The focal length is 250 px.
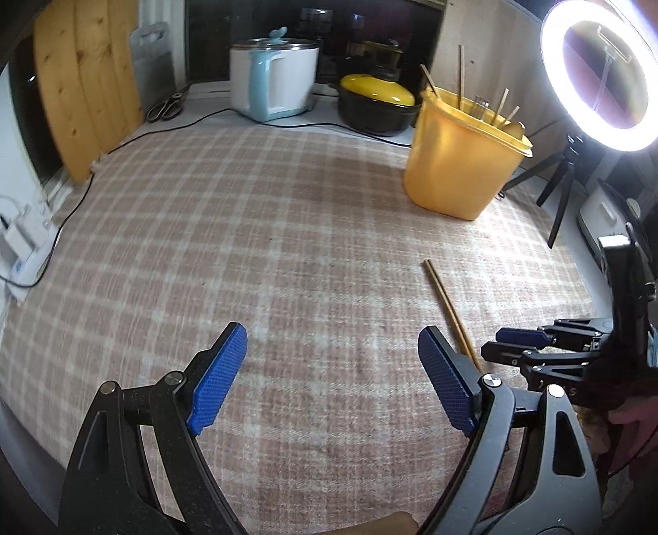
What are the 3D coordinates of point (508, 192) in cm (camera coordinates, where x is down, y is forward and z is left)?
(-13.6, 40.2, -35.4)

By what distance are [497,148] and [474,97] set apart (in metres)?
0.352

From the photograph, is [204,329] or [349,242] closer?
[204,329]

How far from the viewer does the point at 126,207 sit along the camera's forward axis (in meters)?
0.243

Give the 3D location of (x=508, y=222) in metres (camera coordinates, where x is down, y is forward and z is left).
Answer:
(-0.062, 0.337, -0.292)

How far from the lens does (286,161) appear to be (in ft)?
1.078

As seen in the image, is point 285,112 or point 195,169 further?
point 285,112

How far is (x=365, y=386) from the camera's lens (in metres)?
0.177

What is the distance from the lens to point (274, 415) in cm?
15.5

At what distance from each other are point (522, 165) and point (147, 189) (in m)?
0.842

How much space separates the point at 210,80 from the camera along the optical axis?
49.1cm

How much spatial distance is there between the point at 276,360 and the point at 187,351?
7.3cm

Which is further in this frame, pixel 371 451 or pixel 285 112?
pixel 285 112

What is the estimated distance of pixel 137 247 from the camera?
0.214 metres

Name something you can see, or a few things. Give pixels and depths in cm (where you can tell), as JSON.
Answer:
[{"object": "fork", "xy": [478, 105], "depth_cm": 25.9}, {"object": "yellow plastic bin", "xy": [460, 160], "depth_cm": 23.8}, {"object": "yellow lid", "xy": [375, 88], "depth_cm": 35.8}, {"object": "lit ring light", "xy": [598, 74]}]

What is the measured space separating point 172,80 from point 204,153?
1.255 feet

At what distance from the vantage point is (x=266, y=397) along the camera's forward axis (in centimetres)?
16.2

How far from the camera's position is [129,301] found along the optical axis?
0.180 m
